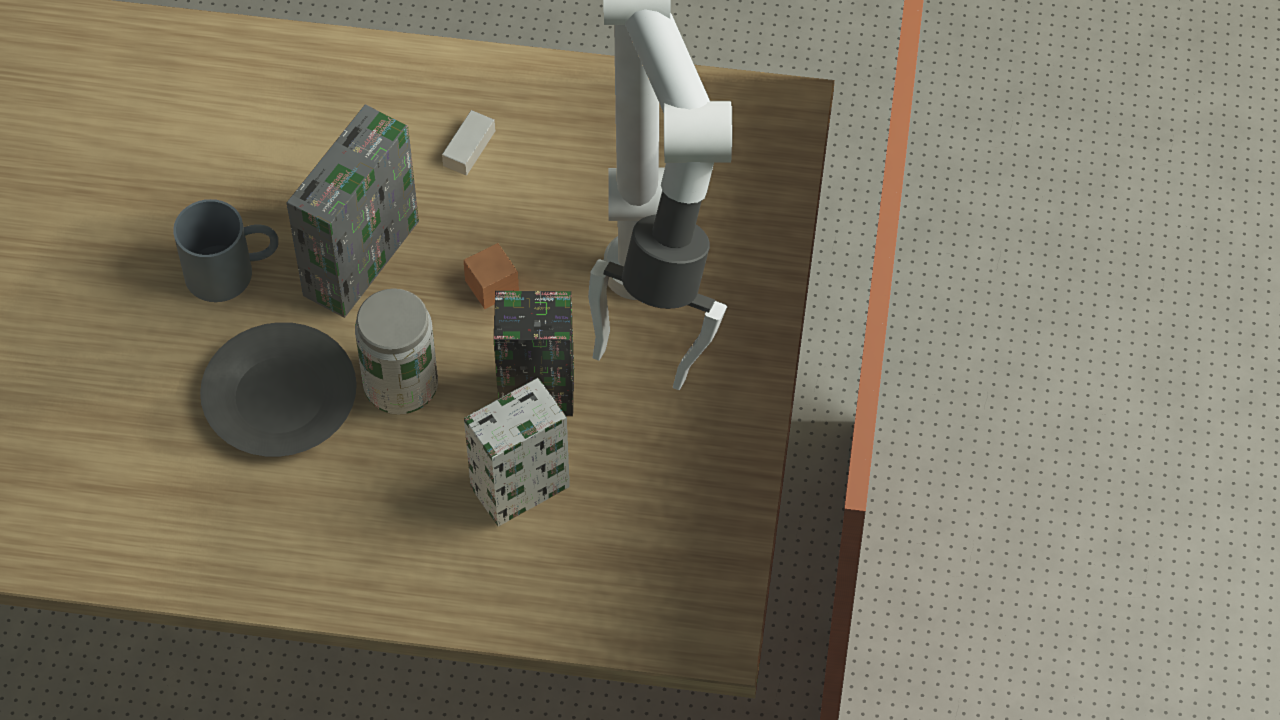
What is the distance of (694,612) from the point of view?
3366 millimetres

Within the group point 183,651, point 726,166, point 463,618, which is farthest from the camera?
point 183,651

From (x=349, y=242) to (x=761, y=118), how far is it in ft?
1.815

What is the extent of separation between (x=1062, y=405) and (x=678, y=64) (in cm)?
162.6

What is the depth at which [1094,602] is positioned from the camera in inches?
169.32

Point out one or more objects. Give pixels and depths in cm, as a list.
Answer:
- box (468, 142): 365.8 cm

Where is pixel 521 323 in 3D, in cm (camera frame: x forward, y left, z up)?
(336.0, 12.9, 4.0)

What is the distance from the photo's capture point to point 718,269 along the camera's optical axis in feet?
11.794

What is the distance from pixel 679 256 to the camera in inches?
120.61

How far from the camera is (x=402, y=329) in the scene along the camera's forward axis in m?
3.383

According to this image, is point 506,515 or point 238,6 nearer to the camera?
point 506,515

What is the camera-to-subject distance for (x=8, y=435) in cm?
348.1

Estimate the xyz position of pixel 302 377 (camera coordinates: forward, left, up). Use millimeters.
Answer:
(3515, 385, -20)

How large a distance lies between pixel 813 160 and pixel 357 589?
2.528 ft

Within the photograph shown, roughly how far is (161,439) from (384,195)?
1.226 feet

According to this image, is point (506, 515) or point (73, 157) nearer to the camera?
point (506, 515)

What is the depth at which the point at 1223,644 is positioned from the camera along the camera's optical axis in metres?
4.267

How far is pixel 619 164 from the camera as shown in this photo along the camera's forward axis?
3.350 metres
